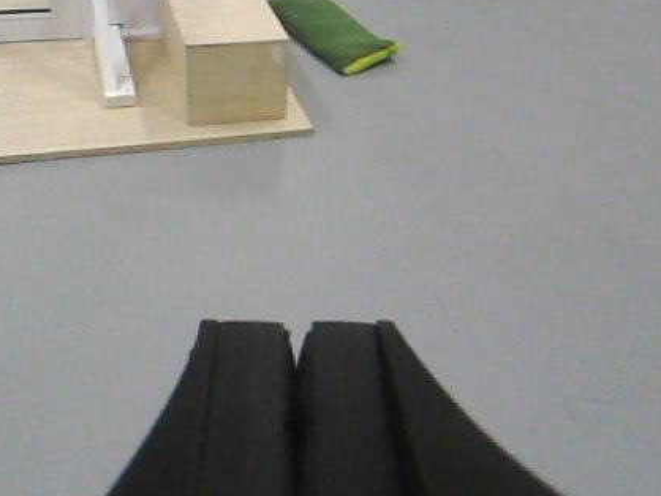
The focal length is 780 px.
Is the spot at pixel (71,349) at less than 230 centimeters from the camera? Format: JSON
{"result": true}
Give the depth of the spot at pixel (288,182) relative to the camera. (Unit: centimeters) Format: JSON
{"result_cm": 168.5}
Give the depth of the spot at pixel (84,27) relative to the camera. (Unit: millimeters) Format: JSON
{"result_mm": 2098}
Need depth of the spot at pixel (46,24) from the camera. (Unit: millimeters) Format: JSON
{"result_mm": 2062}
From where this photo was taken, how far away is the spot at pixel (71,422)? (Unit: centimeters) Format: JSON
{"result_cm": 116.9}
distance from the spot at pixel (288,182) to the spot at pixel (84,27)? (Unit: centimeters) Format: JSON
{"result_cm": 86.0}
